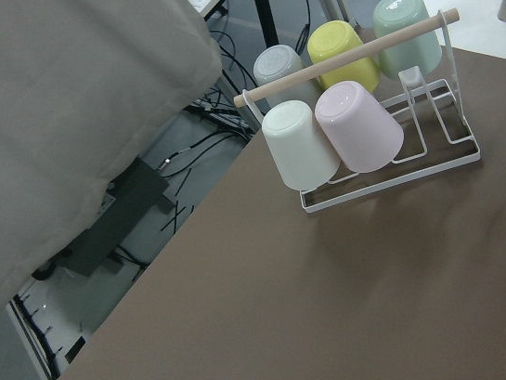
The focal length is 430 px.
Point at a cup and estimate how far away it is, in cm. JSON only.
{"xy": [361, 129], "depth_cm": 44.1}
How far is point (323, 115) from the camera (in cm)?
44.1
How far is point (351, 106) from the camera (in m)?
0.429
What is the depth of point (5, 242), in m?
1.045
